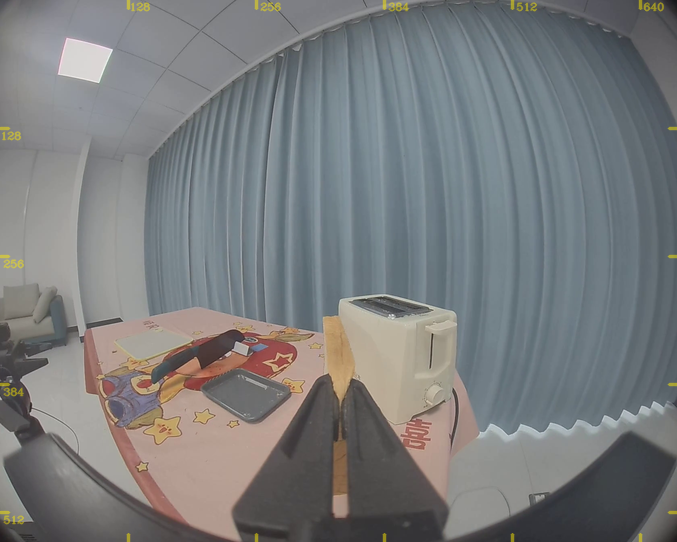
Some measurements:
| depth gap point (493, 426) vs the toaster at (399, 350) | 23 inches |
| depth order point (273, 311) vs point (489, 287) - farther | point (273, 311) |
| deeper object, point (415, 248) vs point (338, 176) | point (338, 176) |
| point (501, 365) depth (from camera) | 33 inches |
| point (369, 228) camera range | 43 inches |
